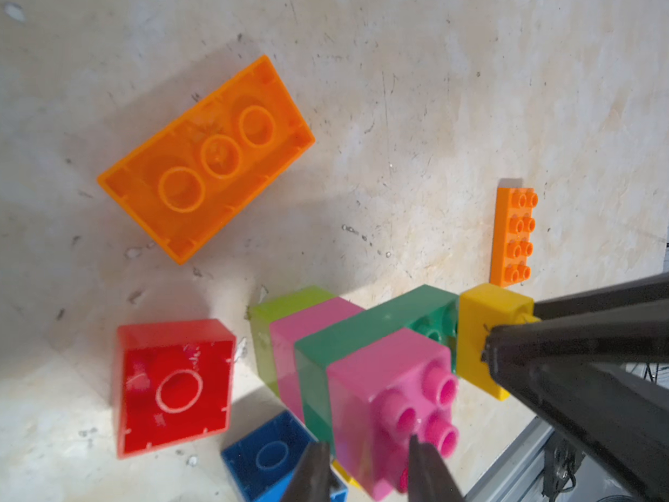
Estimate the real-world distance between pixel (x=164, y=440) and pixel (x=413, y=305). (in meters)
About 0.09 meters, straight-line.
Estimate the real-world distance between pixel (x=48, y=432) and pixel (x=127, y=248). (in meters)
About 0.06 meters, straight-line.
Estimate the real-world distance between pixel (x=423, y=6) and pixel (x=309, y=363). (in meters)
About 0.16 meters, straight-line.
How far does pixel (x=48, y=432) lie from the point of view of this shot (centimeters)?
Maybe 12 centimeters.
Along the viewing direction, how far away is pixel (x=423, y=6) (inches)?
Roughly 7 inches.
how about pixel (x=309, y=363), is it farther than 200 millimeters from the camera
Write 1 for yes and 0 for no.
0
